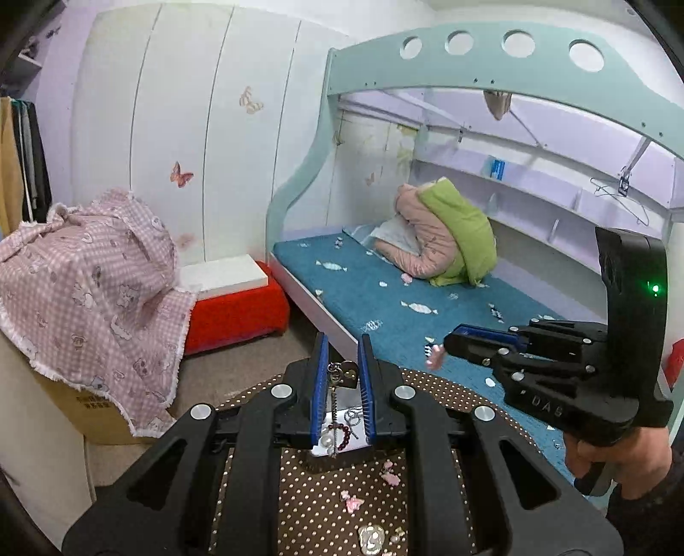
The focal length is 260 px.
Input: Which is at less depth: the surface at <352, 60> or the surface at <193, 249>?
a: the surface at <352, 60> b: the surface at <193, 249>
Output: a
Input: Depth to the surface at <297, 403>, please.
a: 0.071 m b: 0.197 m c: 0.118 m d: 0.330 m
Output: a
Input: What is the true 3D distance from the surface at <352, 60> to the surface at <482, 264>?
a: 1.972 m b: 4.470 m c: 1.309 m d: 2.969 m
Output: c
